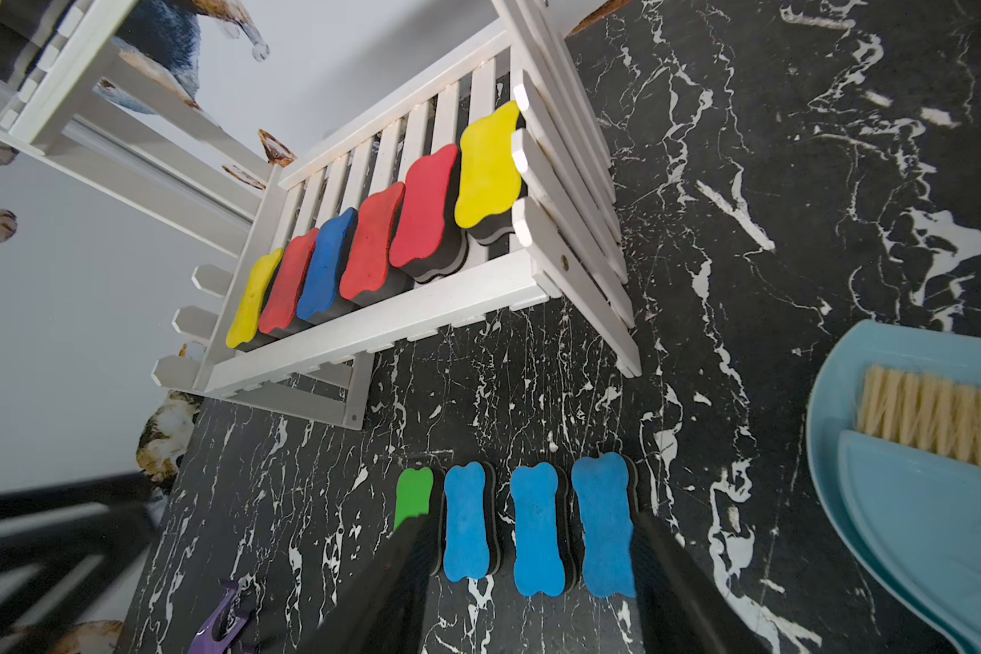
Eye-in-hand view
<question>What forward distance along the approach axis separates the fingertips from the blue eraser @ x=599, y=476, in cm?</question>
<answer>11.1</answer>
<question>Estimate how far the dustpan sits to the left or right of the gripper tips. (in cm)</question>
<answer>right by 16.9</answer>
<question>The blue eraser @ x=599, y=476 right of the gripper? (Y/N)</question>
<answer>Y</answer>
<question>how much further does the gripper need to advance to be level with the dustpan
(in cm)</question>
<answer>5.7</answer>
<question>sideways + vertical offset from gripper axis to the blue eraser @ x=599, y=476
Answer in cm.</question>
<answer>right by 4.1, down by 10.4</answer>
